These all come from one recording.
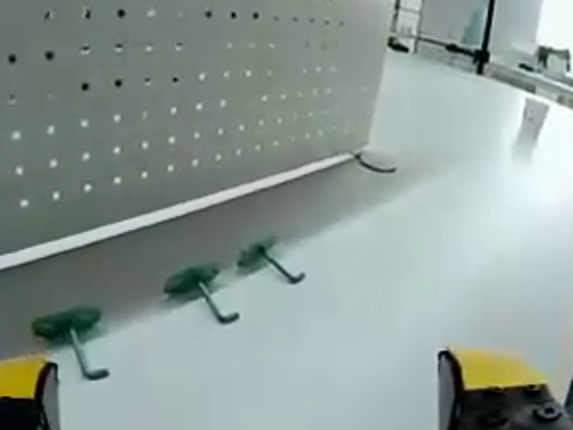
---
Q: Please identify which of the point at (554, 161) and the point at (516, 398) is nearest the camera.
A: the point at (516, 398)
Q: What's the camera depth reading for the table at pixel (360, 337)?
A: 280 mm
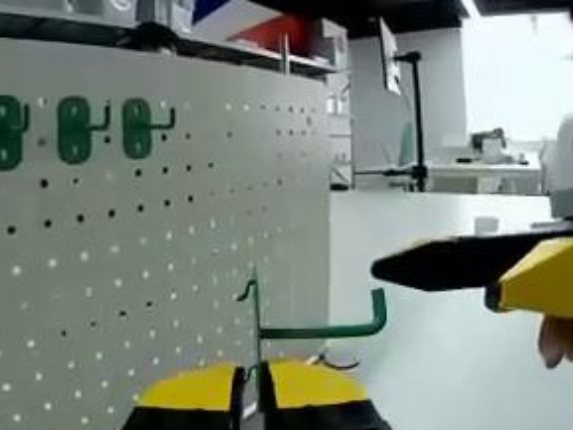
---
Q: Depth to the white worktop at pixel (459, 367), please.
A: 510 mm
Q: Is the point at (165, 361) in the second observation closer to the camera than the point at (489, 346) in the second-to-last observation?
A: no
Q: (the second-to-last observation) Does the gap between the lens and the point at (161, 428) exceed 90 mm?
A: yes
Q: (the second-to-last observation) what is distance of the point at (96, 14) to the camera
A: 232 mm
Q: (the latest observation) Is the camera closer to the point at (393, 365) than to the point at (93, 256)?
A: no
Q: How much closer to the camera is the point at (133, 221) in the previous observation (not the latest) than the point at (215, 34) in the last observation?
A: 3451 mm
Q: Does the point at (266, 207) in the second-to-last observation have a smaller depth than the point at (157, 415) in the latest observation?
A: no
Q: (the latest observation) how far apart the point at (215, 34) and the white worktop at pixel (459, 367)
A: 3932 mm
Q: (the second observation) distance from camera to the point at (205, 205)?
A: 356 mm
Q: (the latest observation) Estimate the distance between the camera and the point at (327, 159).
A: 539 mm
